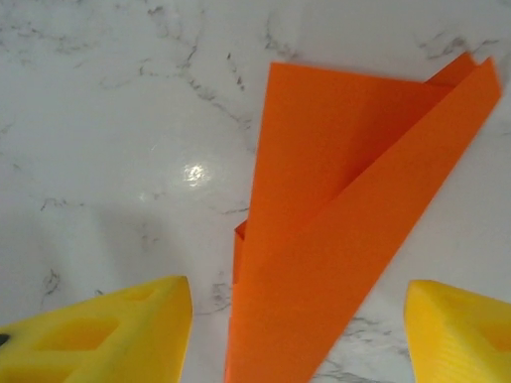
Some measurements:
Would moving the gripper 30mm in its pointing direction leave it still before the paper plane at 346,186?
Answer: Yep.
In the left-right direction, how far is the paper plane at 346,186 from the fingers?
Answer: 1.6cm to the right.
